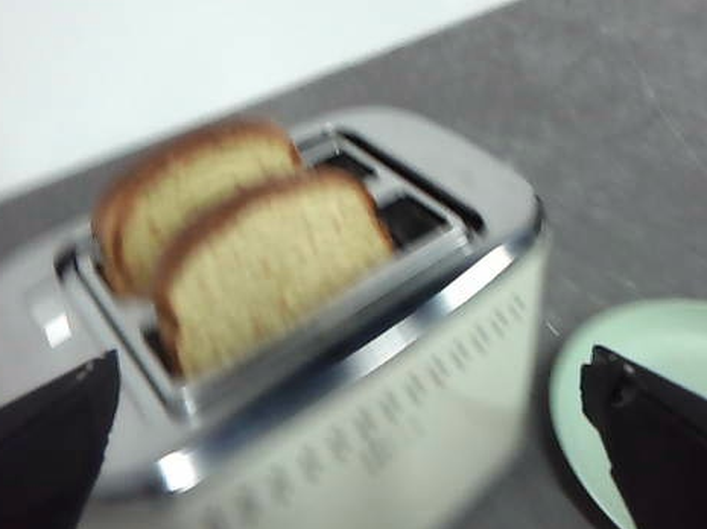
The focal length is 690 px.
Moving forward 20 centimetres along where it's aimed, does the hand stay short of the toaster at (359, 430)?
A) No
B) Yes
A

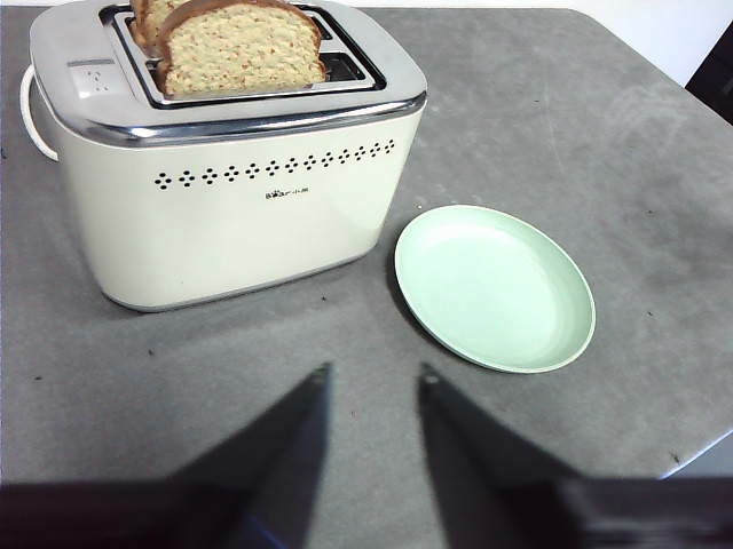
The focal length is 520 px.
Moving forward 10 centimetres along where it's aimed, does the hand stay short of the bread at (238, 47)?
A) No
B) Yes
B

